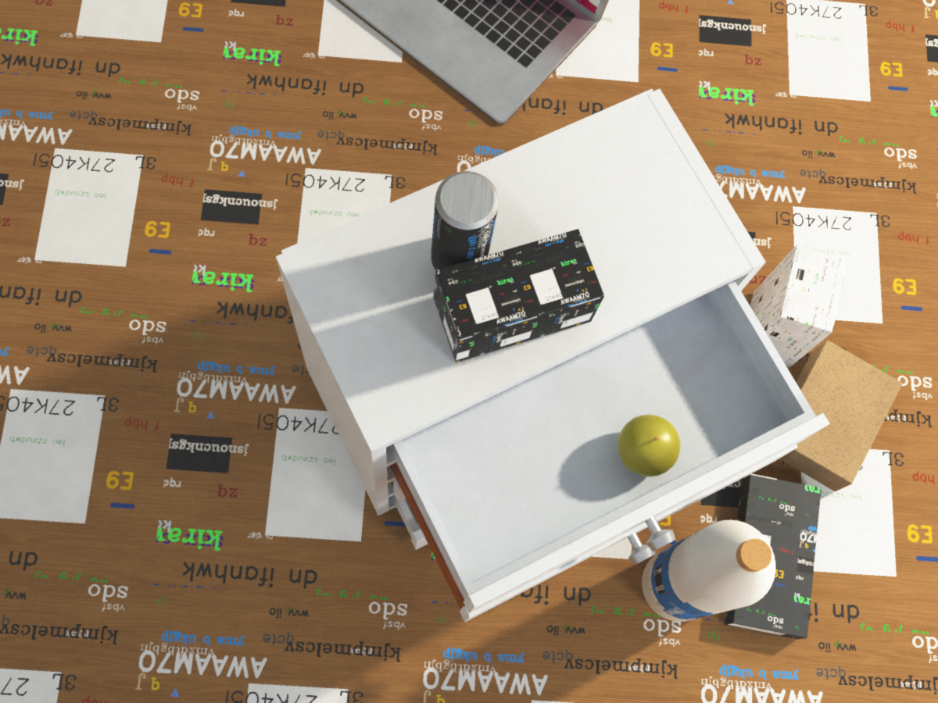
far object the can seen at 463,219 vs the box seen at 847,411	The box.
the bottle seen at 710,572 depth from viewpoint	1.11m.
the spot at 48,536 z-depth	1.33m.
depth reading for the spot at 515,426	1.10m.
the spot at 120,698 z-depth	1.28m.
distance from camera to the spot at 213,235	1.45m.
